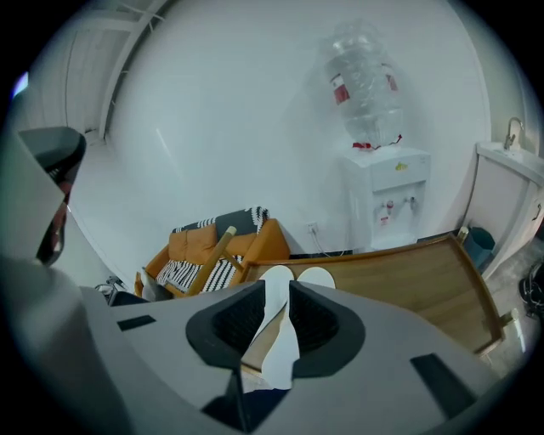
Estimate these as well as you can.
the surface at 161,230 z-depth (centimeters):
170
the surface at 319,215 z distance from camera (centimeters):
85
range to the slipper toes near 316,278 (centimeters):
30
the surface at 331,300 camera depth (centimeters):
7
